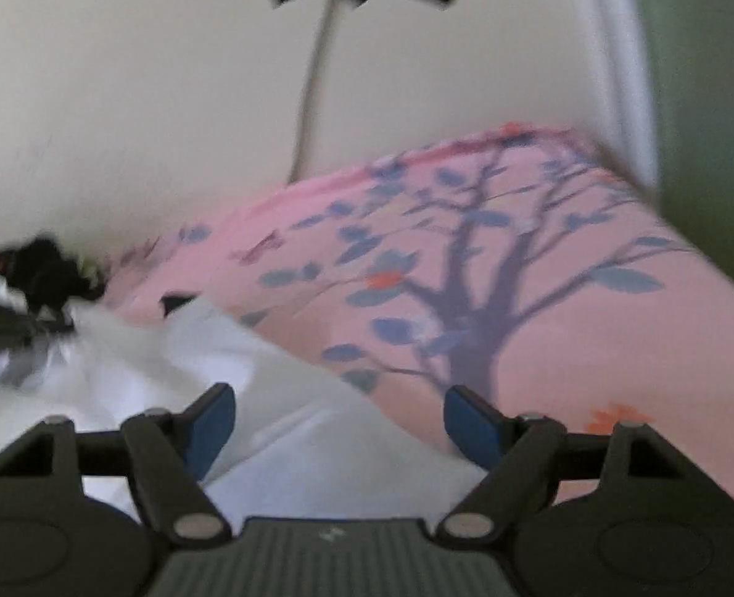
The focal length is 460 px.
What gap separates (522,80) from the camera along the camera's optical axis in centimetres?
46.2

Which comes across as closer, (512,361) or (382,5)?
(512,361)

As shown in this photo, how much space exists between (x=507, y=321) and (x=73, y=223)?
2.056 feet

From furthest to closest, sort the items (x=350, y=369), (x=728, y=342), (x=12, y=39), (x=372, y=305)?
(x=12, y=39) → (x=372, y=305) → (x=350, y=369) → (x=728, y=342)

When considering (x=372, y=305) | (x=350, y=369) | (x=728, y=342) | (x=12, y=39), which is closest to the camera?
(x=728, y=342)

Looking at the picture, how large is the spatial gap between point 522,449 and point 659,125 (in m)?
0.440

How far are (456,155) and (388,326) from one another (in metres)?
0.296

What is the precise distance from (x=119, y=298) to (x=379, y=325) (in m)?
0.342

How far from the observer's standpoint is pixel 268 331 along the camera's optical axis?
1.012 ft

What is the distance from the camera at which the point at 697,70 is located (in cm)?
28.2

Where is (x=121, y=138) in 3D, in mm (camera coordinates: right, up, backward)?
(-318, 209, -513)

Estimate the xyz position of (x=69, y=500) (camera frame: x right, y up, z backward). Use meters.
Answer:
(-0.044, -0.031, -0.054)

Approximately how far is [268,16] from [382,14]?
12.7 centimetres

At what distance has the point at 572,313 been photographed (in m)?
0.234

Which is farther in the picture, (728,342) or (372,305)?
(372,305)

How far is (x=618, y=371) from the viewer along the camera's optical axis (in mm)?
190

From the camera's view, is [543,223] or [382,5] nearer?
[543,223]

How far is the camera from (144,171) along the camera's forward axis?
540mm

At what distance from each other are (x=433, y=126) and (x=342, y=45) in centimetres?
13.9

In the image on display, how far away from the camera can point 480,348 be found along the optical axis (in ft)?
0.769

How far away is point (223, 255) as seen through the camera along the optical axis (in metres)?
0.470

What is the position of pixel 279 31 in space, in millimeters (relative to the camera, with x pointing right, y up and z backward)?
(-94, 298, -445)

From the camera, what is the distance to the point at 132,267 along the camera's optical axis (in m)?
0.537
